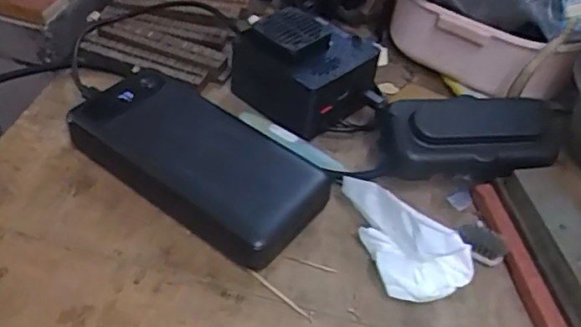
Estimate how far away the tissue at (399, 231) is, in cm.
31.4
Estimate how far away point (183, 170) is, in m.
0.338
